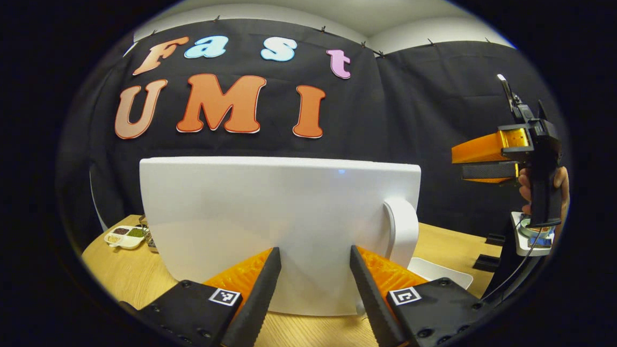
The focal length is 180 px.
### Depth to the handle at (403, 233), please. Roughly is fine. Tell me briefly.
Maybe 12 centimeters.

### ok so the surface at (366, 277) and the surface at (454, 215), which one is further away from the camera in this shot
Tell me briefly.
Farther: the surface at (454, 215)

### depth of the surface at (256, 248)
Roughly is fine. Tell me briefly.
It's about 14 centimeters away.

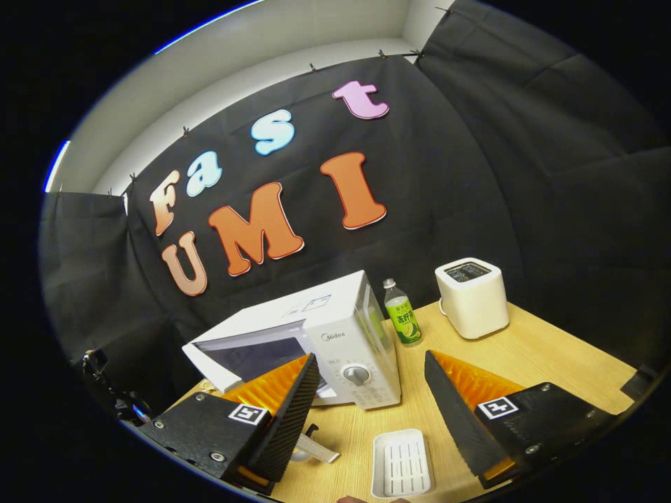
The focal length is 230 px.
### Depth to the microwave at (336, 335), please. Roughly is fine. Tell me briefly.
Maybe 30 centimeters.

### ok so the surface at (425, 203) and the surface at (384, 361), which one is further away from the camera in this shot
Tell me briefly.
Farther: the surface at (425, 203)

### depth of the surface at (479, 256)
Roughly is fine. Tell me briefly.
It's about 73 centimeters away.

